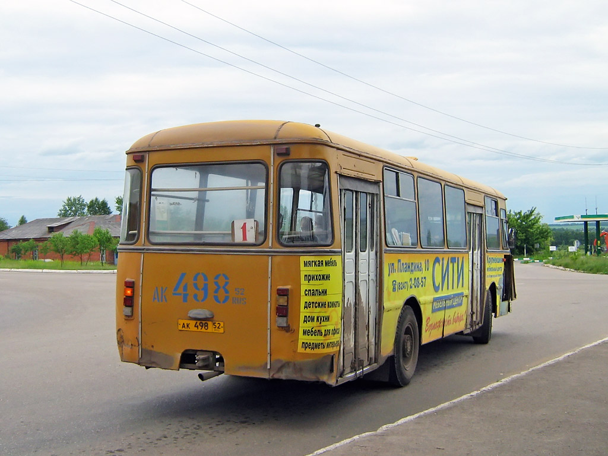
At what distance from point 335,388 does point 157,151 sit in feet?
11.8

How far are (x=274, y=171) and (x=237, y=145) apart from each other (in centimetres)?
50

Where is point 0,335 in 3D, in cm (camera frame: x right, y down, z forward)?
(-608, 215, 1435)

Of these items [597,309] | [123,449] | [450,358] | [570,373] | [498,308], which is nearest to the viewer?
[123,449]

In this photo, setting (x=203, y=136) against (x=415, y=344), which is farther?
(x=415, y=344)

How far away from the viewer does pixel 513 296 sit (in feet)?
49.9

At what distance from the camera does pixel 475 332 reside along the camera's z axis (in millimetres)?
13062

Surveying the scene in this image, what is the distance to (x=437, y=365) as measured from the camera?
1073cm

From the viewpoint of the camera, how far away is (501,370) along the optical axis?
33.8 ft

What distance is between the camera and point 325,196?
274 inches

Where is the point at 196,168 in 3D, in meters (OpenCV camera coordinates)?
(-1.10, -0.61, 7.35)

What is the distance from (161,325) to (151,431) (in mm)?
1118

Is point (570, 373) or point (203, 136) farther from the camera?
point (570, 373)

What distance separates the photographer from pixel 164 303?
7250mm

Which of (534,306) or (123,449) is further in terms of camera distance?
(534,306)

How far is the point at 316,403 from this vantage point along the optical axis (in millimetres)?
7891

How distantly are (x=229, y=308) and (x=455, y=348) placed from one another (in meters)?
6.70

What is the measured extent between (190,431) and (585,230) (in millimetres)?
73324

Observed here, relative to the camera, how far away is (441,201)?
10.6m

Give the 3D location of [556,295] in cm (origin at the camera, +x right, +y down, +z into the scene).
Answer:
(866, 233, 2452)

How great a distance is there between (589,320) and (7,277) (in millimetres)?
32789

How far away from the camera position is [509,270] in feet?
49.1

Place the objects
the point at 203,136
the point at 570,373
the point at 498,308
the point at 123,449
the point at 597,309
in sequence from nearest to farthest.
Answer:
the point at 123,449 < the point at 203,136 < the point at 570,373 < the point at 498,308 < the point at 597,309
